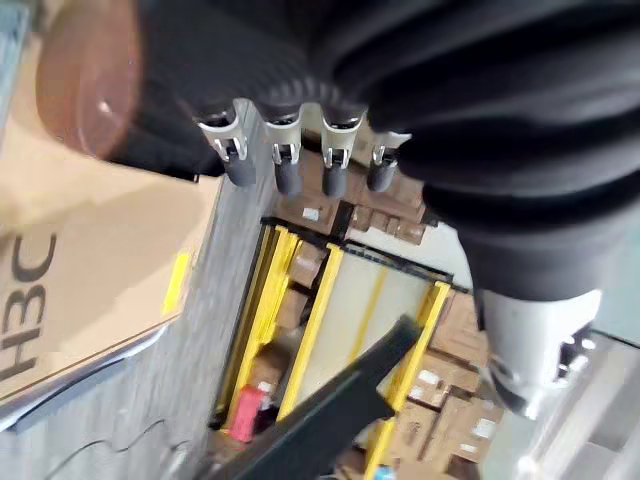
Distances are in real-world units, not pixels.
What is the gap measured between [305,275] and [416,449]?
4.894ft

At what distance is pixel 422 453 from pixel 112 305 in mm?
2466

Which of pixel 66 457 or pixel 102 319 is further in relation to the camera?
pixel 66 457

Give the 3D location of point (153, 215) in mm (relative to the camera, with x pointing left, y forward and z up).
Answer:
(230, 418, 56)

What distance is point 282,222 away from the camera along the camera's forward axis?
7.040ft

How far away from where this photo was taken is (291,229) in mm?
2053

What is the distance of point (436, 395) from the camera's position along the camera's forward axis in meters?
2.167

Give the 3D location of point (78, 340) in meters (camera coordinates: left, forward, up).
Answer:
(0.309, 0.391, -0.103)

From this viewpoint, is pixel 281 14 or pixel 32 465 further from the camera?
pixel 32 465

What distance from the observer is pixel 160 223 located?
438 millimetres

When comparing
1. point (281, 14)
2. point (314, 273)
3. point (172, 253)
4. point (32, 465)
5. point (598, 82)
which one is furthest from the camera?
point (314, 273)

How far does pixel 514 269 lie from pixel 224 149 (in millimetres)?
149

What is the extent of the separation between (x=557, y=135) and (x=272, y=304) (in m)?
2.149

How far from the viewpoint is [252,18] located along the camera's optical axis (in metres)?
0.076

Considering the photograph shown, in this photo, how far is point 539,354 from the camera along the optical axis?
16.9 centimetres

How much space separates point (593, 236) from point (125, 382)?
5.224 feet

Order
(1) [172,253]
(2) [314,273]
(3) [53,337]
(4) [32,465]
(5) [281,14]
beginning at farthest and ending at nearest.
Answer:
1. (2) [314,273]
2. (4) [32,465]
3. (1) [172,253]
4. (3) [53,337]
5. (5) [281,14]

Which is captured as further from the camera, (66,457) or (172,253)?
(66,457)

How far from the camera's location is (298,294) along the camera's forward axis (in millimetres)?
2104

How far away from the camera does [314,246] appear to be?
6.700 feet

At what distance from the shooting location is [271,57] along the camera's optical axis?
8.7 centimetres

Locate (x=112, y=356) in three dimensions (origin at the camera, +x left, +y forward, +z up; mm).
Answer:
(321, 472, -149)

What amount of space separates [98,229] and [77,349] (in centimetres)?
16.7
